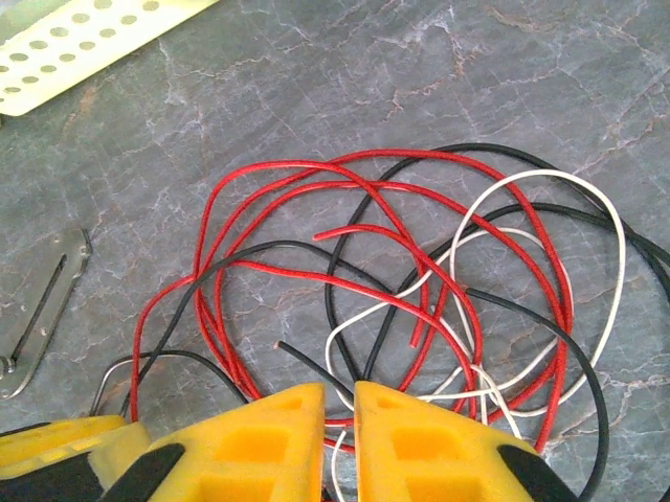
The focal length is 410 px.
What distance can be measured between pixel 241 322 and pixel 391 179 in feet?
0.351

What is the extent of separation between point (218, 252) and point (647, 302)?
0.646 feet

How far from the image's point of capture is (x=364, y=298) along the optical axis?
195 millimetres

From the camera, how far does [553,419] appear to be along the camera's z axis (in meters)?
0.166

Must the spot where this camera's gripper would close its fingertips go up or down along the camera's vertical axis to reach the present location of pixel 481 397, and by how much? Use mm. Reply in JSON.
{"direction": "down", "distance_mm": 29}

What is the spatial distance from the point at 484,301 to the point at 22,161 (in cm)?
29.7

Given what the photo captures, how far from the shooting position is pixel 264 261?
211 millimetres

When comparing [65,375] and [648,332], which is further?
[65,375]

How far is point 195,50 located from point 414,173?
141mm

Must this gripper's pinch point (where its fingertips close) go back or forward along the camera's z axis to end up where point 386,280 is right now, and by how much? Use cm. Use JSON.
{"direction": "forward", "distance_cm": 9.8}

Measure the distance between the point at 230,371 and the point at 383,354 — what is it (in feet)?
0.267

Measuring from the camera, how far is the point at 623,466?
0.162 metres

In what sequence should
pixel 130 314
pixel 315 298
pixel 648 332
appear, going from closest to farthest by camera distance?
pixel 648 332 < pixel 315 298 < pixel 130 314

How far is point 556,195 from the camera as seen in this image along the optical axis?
0.169 metres

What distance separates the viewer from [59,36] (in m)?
0.202

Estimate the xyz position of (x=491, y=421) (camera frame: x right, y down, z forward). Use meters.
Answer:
(0.065, 0.075, 0.174)

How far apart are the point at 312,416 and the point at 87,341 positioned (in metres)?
0.233

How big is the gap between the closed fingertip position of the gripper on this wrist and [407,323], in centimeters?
10.0

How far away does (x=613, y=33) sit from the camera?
16.3 cm

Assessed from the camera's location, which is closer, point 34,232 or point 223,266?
point 223,266

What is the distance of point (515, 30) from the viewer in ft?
0.571

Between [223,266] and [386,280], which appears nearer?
[386,280]

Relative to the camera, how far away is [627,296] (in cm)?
16.1

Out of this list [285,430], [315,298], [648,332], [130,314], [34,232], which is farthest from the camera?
[34,232]

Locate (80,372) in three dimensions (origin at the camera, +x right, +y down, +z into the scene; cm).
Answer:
(-16.0, 7.8, 25.1)

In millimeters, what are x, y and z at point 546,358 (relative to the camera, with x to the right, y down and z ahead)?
(87, 46, 170)

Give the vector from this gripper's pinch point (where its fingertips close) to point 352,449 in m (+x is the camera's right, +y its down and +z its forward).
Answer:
(0.006, 0.061, 0.101)
